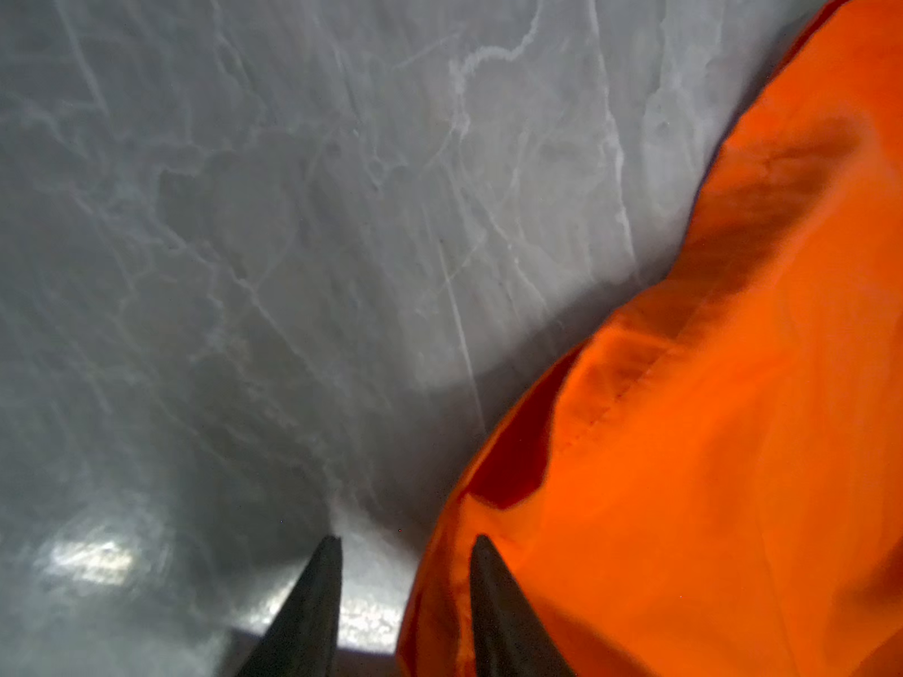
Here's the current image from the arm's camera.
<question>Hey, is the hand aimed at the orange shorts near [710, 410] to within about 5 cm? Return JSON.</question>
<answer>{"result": false}</answer>
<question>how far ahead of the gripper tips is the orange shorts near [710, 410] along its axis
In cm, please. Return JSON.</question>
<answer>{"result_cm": 5.5}</answer>
